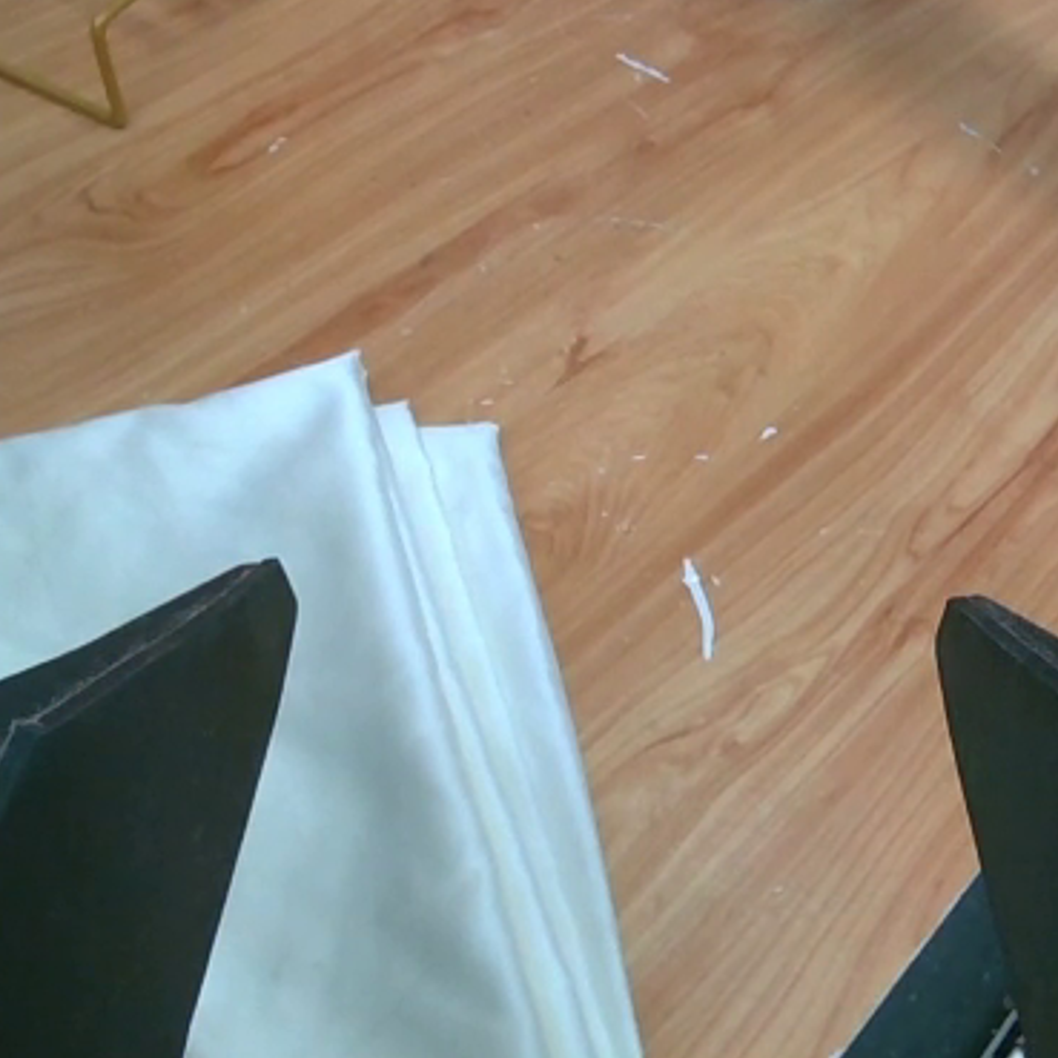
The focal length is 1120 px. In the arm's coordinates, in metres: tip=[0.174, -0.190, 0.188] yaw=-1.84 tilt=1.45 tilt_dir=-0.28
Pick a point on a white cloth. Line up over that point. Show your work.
White cloth: at (417, 984)
Where the gripper would land: (550, 885)
Offset right in the image ≈ -0.030 m
Offset up in the image ≈ -0.026 m
Image right, in the arm's axes = (cos(yaw), sin(yaw)) = (cos(-1.84), sin(-1.84)) = (-0.266, -0.964)
Image up, in the arm's axes = (-sin(yaw), cos(yaw)) = (0.964, -0.266)
Move = offset right * image right + offset up * image up = -0.030 * (-0.266, -0.964) + (-0.026) * (0.964, -0.266) = (-0.017, 0.036) m
New position = tip + move = (0.174, -0.190) + (-0.017, 0.036) = (0.157, -0.154) m
Distance to move = sqrt((-0.017)^2 + 0.036^2) = 0.040 m
Already lined up (within 0.02 m)? 0.040 >= 0.02, so no
